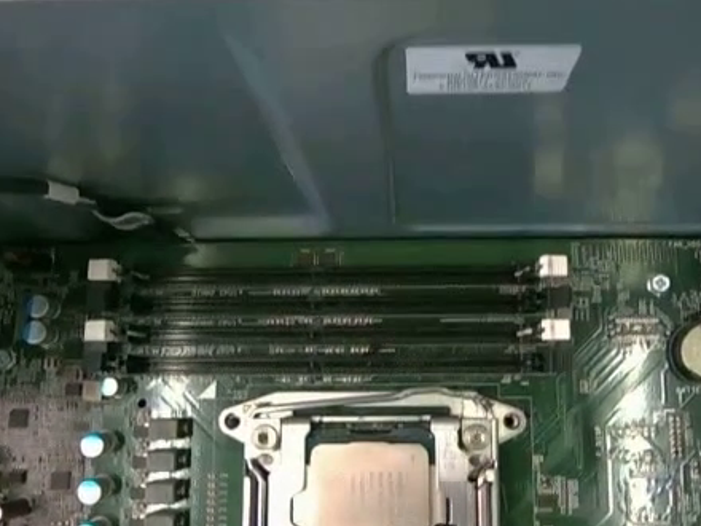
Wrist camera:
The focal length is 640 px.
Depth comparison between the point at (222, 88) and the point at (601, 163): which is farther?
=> point at (601, 163)
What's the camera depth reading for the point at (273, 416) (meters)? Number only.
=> 0.212
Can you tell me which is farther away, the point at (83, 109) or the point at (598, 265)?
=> point at (598, 265)
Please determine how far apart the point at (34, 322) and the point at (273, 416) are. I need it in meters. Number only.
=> 0.087
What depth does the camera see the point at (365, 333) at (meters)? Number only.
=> 0.214
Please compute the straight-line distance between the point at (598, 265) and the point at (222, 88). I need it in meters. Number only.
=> 0.146
